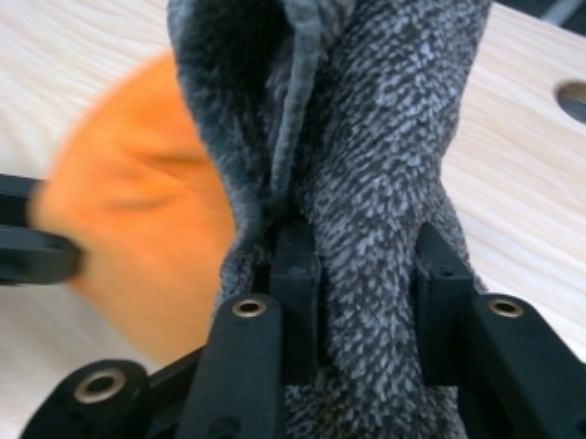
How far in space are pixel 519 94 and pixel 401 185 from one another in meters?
0.27

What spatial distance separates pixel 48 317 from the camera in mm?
196

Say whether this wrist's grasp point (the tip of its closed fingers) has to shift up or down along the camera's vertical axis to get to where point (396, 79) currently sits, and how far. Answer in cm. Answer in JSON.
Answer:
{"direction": "up", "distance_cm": 3.3}

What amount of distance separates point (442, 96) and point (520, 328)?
0.04 m

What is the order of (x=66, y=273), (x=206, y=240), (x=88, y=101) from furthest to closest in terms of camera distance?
(x=88, y=101), (x=66, y=273), (x=206, y=240)

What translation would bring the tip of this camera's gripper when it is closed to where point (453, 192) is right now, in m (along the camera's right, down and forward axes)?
(0.080, -0.022, 0.123)

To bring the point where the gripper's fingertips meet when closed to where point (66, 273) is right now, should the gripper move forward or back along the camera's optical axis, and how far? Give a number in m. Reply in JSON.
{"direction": "forward", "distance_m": 0.032}

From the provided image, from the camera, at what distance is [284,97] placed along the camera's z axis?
0.08 meters

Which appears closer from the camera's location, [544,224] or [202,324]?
[202,324]

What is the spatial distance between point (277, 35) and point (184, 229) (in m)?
0.06

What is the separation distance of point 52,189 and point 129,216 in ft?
0.10

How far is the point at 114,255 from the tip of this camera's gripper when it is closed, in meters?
0.08

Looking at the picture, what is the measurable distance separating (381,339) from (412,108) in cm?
4.4

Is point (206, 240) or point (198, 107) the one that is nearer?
point (198, 107)

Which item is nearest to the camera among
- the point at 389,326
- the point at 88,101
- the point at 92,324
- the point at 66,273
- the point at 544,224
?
the point at 389,326

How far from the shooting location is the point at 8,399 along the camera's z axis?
17.7cm

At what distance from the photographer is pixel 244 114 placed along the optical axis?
0.269 ft

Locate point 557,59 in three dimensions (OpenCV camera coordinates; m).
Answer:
(0.214, -0.130, 0.305)

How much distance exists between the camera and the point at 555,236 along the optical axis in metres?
0.22

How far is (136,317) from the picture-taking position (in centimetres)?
13.3

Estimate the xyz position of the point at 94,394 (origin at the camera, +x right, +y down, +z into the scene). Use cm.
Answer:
(-2.8, 2.5, 5.9)

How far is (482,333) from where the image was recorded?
6.2cm

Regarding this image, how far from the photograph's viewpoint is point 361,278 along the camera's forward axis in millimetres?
74

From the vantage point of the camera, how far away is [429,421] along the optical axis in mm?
73

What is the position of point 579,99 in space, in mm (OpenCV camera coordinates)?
(222, -93, 292)

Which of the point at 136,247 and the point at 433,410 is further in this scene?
the point at 136,247

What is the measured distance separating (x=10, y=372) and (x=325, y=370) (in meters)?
0.17
